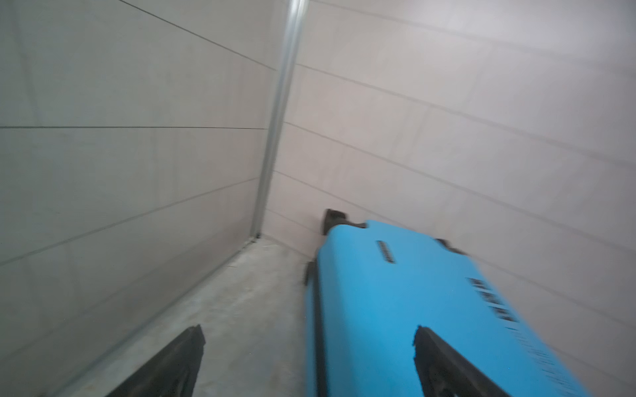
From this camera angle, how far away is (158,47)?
11.30 inches

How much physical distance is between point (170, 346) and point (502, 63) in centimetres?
62.6

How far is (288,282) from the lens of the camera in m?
0.559

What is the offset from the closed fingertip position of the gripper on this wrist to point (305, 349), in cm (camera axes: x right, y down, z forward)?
(-0.5, 19.8, 33.0)

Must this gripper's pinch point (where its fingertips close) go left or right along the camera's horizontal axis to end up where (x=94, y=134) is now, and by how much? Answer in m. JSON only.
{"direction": "left", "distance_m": 0.249}

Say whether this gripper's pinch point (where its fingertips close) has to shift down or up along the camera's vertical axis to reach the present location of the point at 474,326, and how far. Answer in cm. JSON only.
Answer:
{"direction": "down", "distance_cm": 8.8}

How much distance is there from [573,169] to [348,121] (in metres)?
0.454

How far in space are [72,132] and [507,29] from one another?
68.7 centimetres

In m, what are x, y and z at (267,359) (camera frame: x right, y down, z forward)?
(-0.072, 0.246, 0.391)

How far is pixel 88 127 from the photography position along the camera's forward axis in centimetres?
25.4

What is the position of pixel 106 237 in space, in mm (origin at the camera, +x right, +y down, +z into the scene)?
(-281, 35, 310)

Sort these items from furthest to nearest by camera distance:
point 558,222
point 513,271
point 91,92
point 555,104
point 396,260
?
point 513,271, point 558,222, point 555,104, point 396,260, point 91,92

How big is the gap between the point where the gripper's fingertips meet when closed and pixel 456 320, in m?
0.281

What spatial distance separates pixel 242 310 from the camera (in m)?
0.459

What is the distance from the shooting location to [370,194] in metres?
0.588

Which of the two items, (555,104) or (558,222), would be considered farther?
(558,222)

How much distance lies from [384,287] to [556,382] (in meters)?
0.194

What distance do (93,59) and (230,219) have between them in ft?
1.220

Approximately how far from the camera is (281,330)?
17.51 inches

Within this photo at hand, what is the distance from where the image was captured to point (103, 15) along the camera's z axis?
0.758 feet

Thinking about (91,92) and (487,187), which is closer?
(91,92)

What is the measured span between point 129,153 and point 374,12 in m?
0.533

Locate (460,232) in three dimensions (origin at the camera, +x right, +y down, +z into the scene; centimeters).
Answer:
(36.6, 5.2, 53.6)

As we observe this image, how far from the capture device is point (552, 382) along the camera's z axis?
0.791ft

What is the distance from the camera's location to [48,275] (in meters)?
0.268

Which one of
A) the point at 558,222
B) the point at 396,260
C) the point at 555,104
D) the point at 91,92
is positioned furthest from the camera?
the point at 558,222
